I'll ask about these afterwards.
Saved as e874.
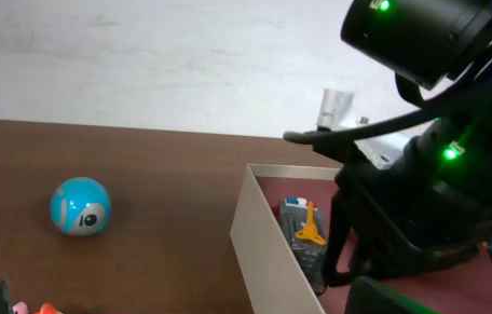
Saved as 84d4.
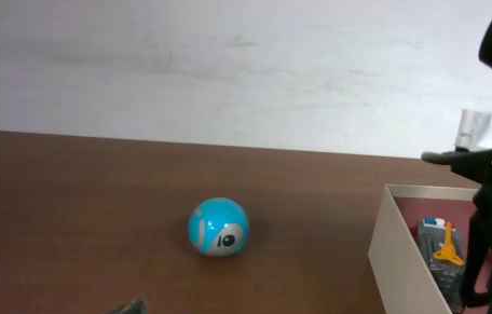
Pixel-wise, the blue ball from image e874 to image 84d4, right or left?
Right

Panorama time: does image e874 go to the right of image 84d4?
Yes

